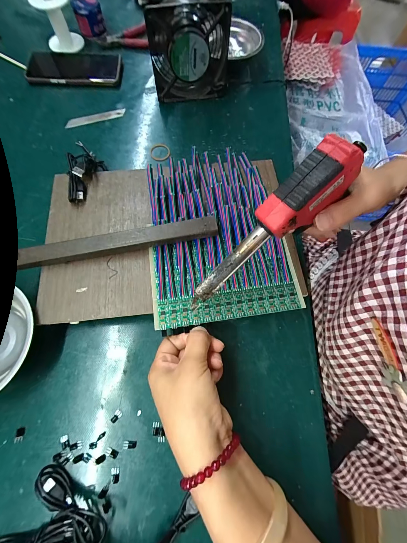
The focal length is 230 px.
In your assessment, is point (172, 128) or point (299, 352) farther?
point (172, 128)

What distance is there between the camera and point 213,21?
32.8cm

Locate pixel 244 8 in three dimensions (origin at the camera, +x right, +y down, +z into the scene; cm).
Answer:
(9.6, -61.8, 53.4)

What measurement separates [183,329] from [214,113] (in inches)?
14.93

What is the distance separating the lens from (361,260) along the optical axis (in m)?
0.239

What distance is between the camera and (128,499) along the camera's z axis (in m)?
0.218

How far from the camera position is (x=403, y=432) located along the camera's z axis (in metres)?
0.206

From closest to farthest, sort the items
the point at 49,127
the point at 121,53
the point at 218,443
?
the point at 218,443, the point at 49,127, the point at 121,53

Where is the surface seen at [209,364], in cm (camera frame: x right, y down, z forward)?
(0.6, 9.0, 22.0)

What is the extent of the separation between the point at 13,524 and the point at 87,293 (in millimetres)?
217

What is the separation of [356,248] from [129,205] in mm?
273

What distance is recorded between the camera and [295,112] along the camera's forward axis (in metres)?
0.831

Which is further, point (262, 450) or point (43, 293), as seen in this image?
point (43, 293)

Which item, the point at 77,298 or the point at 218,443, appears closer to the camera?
the point at 218,443

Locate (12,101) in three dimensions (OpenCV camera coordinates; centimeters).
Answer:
(-32.2, -28.7, 38.4)

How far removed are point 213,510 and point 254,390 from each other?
11.6 cm

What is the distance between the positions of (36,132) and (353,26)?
175.3 centimetres

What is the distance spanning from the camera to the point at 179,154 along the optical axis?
1.208 ft

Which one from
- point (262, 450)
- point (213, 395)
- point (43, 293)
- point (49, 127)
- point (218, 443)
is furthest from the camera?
point (49, 127)

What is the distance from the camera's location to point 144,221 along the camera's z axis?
0.287 meters

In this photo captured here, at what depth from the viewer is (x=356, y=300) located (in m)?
0.206

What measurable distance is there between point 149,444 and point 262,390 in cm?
13.0

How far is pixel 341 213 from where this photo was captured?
0.201 metres
